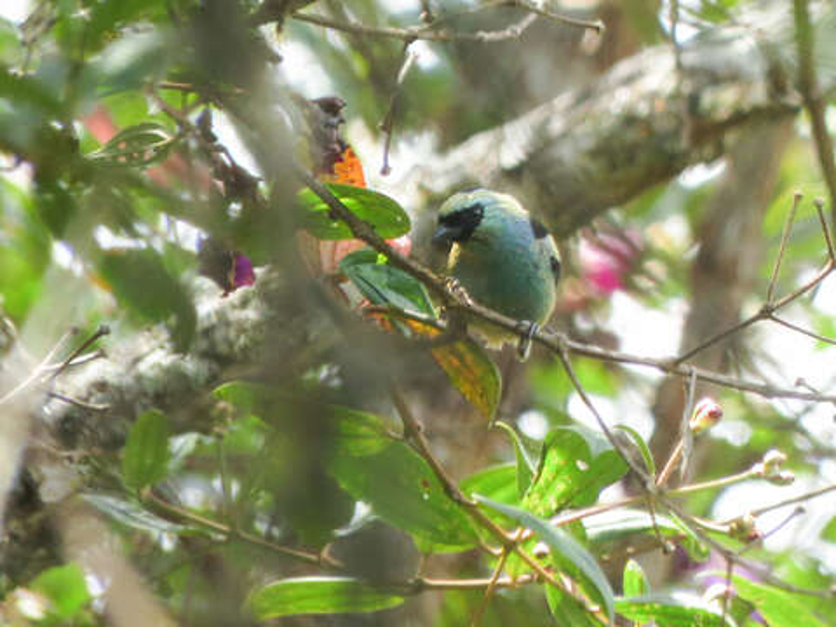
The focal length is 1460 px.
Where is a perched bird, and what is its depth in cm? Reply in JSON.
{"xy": [500, 262], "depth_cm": 72.8}
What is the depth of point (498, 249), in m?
0.728
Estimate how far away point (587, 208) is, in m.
0.832
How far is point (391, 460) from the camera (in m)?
0.532
